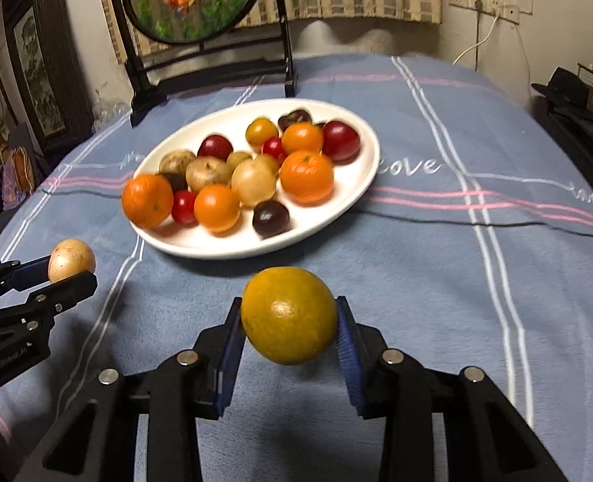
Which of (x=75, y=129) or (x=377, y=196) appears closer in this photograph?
(x=377, y=196)

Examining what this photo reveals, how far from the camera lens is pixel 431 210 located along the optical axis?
218 millimetres

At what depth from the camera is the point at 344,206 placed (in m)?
0.19

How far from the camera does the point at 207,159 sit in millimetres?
249

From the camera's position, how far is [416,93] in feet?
1.21

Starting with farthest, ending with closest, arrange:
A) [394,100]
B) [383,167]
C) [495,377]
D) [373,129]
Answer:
[394,100]
[373,129]
[383,167]
[495,377]

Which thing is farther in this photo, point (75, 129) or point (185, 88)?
point (75, 129)

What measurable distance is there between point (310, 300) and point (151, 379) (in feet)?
0.20

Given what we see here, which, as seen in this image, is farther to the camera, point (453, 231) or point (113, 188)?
point (113, 188)

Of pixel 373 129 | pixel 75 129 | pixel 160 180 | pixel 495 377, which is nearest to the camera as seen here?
pixel 495 377

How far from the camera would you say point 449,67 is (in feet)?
1.51

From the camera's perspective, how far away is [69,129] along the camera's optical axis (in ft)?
3.61

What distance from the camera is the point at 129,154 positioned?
1.155 ft

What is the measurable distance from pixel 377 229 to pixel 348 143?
0.09 meters

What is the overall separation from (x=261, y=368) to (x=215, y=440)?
0.06 metres

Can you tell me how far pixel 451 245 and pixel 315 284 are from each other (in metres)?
0.14

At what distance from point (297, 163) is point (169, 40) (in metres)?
0.48

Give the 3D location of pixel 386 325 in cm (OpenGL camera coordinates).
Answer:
(5.7, -5.3, -16.4)

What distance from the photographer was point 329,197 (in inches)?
9.30

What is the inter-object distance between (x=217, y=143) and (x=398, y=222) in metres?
0.19

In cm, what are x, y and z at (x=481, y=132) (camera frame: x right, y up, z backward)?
(24.3, 13.9, -28.3)

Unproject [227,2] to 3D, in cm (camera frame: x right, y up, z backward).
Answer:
(-12.7, 44.2, -36.3)

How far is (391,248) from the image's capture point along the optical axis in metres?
0.20
